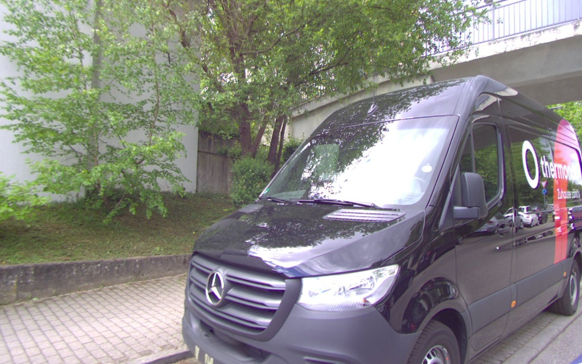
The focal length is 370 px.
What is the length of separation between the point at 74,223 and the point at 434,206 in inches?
245

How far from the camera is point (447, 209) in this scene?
7.85 feet

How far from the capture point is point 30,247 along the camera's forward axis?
5177mm

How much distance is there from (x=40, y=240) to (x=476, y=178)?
5.96 m

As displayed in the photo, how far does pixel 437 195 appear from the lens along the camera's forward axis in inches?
95.2

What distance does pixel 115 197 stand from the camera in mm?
8084

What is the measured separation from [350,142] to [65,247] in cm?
449

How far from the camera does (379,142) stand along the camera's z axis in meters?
4.34

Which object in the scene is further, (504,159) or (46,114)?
(46,114)

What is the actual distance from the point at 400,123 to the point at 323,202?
969 millimetres

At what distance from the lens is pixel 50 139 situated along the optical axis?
5.90 m

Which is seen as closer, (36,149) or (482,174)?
(482,174)

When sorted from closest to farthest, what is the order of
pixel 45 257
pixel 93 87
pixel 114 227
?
pixel 45 257 → pixel 93 87 → pixel 114 227

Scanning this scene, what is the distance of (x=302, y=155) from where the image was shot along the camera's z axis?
378 cm

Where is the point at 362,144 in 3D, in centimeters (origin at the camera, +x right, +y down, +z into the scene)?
(86, -43, 447)

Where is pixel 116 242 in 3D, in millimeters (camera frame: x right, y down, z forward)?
(-2945, 979, 6088)

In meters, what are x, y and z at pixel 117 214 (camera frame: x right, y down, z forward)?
(-3.51, 0.63, 7.31)

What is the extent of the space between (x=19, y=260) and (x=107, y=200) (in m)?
2.56

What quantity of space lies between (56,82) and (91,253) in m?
2.49

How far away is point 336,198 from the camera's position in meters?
2.73

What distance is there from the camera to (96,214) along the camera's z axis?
7.07 meters

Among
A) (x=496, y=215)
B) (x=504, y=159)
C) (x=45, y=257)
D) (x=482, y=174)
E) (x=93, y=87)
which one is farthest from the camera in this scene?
(x=93, y=87)
